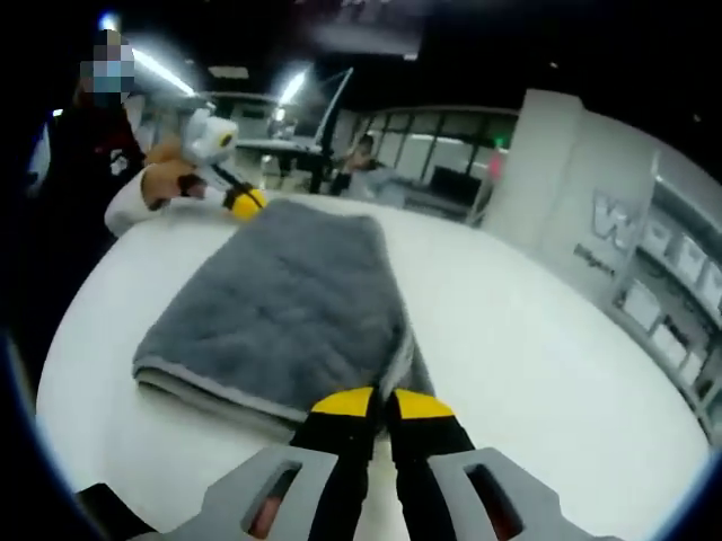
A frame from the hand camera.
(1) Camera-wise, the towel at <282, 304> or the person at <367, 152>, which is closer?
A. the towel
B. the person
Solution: A
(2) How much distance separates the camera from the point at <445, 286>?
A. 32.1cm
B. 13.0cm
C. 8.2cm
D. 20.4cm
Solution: A
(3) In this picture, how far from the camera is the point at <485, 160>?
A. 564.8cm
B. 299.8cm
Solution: B
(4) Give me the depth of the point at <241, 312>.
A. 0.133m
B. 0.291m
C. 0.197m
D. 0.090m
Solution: A
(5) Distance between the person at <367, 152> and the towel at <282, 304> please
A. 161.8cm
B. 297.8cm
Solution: B
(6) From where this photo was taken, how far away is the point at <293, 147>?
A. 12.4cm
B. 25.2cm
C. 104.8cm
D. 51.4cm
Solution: D
